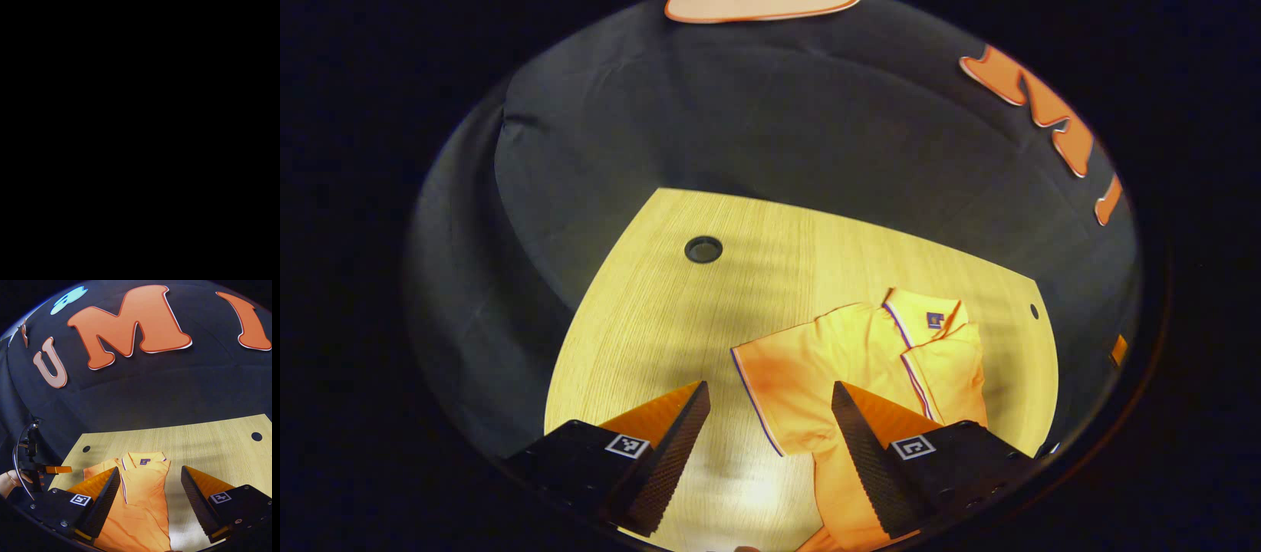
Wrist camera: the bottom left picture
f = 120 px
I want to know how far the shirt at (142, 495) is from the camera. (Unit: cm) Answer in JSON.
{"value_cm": 30.8}
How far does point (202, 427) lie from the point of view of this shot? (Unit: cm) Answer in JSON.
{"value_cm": 48.6}
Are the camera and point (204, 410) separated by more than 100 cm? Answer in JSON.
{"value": false}
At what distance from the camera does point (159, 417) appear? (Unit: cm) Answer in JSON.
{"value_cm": 54.0}
